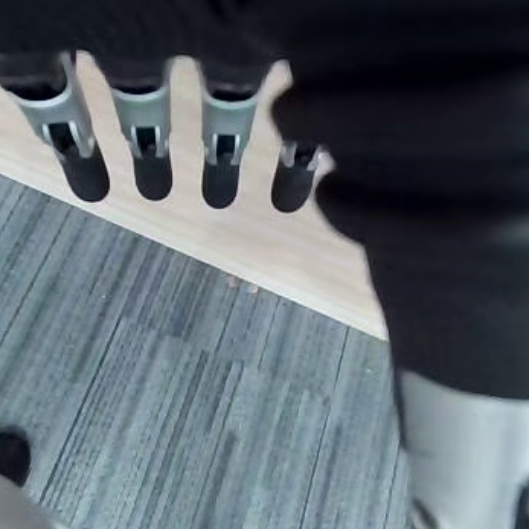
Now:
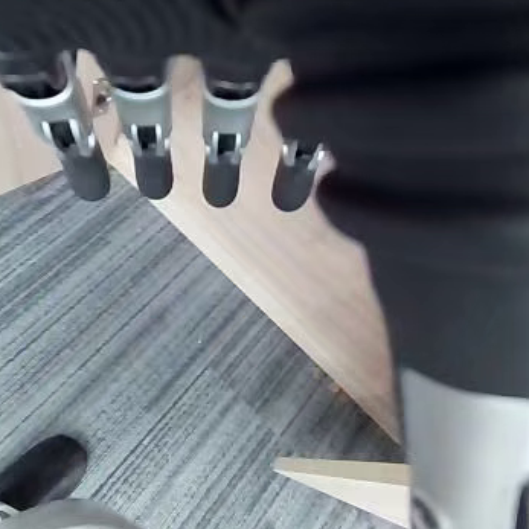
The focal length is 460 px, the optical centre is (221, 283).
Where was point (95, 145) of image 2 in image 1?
on the gripper
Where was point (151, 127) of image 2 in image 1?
on the gripper
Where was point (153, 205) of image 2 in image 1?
[4, 176]
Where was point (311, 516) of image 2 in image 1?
[268, 411]
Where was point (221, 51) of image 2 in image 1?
on the gripper
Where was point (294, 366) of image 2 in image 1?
[208, 283]
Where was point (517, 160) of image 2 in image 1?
on the gripper
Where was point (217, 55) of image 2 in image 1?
on the gripper
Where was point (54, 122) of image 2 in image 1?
on the gripper
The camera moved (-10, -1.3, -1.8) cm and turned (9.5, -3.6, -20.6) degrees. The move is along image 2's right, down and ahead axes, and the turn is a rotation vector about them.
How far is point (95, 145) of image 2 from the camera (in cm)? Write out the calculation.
Match in image 1: it moves with the camera, so can't triangulate
Depth: about 14.1 cm
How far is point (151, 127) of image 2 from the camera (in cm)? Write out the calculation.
Match in image 1: it moves with the camera, so can't triangulate
Depth: about 14.0 cm
